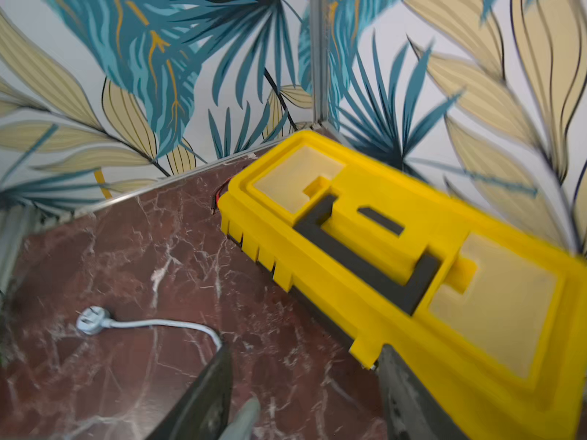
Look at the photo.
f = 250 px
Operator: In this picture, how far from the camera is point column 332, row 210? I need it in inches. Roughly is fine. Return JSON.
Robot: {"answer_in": 11}
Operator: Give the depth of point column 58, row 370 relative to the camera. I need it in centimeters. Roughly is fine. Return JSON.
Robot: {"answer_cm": 37}
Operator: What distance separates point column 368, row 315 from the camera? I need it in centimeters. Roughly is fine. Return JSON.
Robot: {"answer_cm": 20}
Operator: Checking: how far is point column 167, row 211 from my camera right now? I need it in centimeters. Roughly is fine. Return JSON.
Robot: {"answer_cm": 54}
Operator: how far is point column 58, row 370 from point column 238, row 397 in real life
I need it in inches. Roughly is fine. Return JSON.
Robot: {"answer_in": 11}
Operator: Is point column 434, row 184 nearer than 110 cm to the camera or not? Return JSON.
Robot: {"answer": true}
